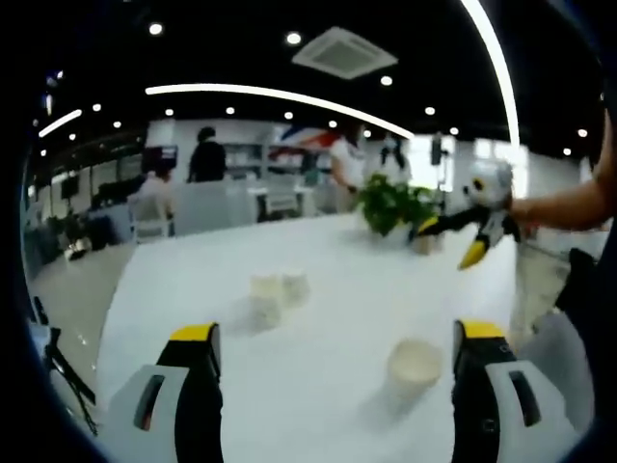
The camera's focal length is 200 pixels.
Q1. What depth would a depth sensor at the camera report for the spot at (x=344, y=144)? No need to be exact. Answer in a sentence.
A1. The spot at (x=344, y=144) has a depth from the camera of 175 cm.

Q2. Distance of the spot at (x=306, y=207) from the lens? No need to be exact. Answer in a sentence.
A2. The distance from the camera to the spot at (x=306, y=207) is 314 cm.

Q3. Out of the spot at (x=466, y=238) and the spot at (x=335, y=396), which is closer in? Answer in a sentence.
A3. Looking at the spot at (x=466, y=238) and the spot at (x=335, y=396), what sits nearer the lens is the spot at (x=335, y=396).

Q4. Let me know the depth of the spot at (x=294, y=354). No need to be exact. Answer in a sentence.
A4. The spot at (x=294, y=354) lies at roughly 31 cm from the camera.

